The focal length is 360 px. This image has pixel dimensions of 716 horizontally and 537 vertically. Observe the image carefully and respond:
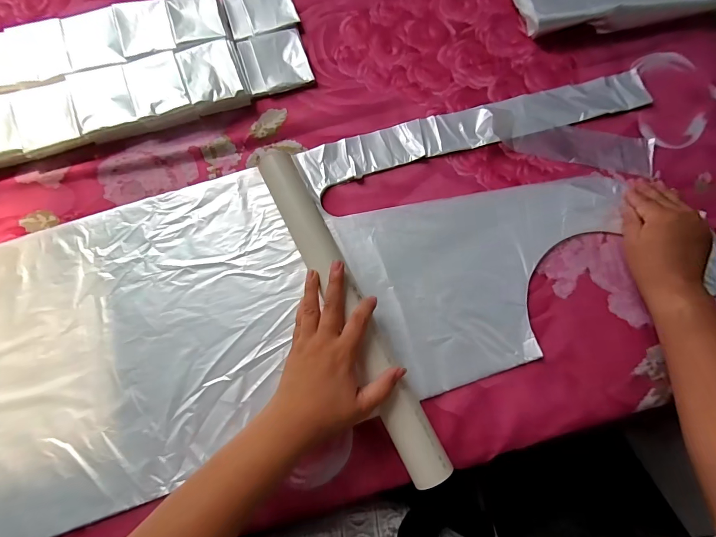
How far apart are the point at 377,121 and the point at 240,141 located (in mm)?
166

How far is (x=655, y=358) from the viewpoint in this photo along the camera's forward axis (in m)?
0.374

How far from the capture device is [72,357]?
370mm

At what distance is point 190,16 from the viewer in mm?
451

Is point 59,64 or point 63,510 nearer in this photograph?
point 63,510

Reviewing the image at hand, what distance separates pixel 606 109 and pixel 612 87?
0.116ft

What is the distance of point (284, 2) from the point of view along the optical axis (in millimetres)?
474

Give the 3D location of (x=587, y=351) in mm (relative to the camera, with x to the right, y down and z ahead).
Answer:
(240, 87, 379)

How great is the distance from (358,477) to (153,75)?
49.6 centimetres

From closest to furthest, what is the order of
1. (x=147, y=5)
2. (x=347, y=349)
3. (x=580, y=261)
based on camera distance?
(x=347, y=349)
(x=580, y=261)
(x=147, y=5)

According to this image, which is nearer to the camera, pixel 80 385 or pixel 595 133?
pixel 80 385

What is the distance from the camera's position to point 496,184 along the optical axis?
1.401 feet

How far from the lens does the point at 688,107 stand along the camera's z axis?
445 mm

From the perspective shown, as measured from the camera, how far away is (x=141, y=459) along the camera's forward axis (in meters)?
0.350

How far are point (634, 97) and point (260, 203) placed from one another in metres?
0.472

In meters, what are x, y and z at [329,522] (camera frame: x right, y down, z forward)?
(-0.029, 0.260, 0.371)

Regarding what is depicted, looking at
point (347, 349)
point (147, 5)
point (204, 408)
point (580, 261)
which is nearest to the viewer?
point (347, 349)

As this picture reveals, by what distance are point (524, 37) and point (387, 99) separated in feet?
0.656

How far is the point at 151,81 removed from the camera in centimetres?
42.3

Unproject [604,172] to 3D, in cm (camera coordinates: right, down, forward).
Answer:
(29.2, -11.4, 42.9)

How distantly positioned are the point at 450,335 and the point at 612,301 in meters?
0.182

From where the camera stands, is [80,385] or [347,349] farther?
[80,385]

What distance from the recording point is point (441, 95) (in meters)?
0.455
